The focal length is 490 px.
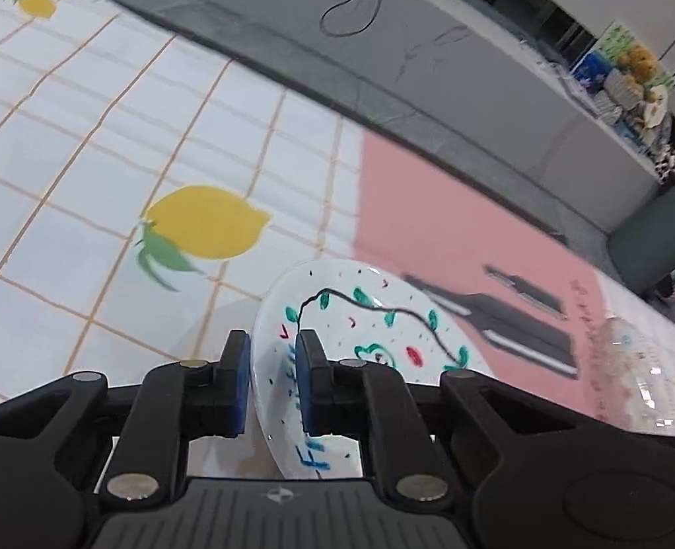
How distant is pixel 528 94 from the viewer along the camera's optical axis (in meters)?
1.30

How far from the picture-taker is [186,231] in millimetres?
246

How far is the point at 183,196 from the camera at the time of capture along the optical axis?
257mm

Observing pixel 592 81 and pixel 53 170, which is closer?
pixel 53 170

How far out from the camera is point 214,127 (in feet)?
0.98

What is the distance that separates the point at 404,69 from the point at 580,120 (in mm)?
577

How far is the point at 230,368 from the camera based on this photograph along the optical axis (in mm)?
108

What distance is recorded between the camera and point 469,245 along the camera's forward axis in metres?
0.37

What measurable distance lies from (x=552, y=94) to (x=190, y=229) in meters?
1.36

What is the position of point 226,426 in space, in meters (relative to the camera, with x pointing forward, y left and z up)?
(0.096, 0.022, -0.031)

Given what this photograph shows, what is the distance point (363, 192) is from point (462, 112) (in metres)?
1.17

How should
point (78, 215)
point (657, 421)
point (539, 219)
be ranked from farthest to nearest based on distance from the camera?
1. point (539, 219)
2. point (657, 421)
3. point (78, 215)

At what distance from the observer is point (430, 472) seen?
0.222 feet

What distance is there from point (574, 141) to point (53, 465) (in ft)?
5.29

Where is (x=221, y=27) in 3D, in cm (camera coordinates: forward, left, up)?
(112.1, 28.6, 62.8)

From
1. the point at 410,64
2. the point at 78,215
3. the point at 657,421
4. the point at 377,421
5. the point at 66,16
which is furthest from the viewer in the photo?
the point at 410,64

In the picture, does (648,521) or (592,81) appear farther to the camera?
(592,81)

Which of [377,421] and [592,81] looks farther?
[592,81]

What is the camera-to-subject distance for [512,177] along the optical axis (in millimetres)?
1472

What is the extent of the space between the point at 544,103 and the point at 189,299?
1387 millimetres

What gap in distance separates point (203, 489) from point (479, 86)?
142.7 cm

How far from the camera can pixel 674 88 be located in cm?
142.5

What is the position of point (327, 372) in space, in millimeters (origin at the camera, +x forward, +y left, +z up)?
(112, 2, -22)
